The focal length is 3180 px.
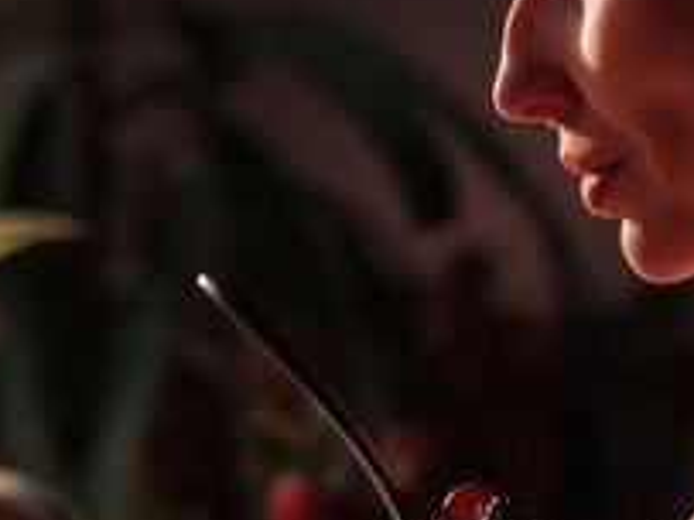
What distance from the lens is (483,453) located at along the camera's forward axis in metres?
2.96

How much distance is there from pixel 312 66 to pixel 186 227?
16cm

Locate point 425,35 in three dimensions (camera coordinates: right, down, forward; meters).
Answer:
(0.08, -0.24, 3.36)

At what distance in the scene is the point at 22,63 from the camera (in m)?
2.52

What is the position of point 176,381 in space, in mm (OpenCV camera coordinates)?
(-139, 99, 2579)

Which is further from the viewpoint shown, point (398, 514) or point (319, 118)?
point (319, 118)

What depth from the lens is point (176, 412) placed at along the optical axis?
2596 millimetres

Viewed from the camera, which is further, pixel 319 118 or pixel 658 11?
pixel 319 118

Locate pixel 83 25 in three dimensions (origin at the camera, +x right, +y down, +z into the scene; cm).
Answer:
(-21, -19, 256)

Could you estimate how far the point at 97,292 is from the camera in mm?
2508

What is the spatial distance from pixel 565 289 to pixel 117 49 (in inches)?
23.7

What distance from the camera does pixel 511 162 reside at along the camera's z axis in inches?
101

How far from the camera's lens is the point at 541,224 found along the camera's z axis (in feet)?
8.62

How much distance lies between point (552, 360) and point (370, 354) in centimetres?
76

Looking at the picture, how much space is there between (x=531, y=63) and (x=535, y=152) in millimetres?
2040

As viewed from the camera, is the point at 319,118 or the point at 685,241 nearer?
the point at 685,241

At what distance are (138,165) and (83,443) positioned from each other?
24cm

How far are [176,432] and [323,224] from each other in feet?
0.84

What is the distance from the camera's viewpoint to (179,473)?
260cm

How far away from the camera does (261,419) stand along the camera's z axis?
235cm

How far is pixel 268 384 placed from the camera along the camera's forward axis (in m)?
2.64
